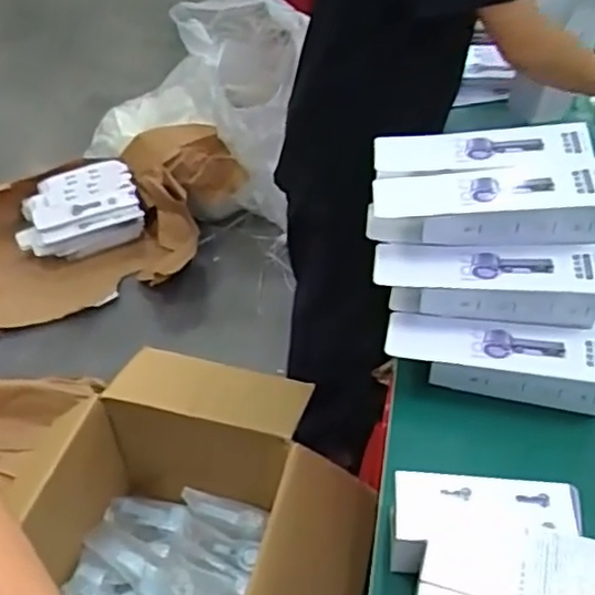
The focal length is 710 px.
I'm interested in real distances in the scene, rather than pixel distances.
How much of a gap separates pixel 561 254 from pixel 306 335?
0.681 m

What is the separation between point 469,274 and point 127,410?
2.617 ft

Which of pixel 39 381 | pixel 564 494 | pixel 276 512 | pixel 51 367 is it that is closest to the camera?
pixel 564 494

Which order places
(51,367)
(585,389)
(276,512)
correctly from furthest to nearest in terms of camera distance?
(51,367) > (276,512) > (585,389)

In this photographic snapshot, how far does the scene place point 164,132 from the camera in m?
2.297

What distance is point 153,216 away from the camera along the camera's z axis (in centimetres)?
225.0

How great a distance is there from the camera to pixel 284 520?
124.3cm

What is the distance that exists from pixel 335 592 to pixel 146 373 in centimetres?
56.3

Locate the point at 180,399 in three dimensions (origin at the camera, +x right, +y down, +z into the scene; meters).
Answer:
(-0.226, 0.196, 1.356)

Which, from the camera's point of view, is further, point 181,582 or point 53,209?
point 53,209

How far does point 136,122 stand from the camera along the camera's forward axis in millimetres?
2533

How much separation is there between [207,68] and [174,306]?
73.2cm

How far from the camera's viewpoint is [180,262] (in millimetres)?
2164

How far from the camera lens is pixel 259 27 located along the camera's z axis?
7.712 feet

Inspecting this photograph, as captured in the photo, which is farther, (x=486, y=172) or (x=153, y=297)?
(x=153, y=297)

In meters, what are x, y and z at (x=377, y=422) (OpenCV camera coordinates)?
(0.180, 0.283, 1.603)

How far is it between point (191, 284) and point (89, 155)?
68.4 cm

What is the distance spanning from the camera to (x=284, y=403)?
1365mm

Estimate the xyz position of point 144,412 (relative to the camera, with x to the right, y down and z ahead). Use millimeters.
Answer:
(-293, 221, 1348)

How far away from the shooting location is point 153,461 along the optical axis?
1.449 metres

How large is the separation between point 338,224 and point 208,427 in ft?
1.489

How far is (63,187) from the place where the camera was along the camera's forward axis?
225.2 cm
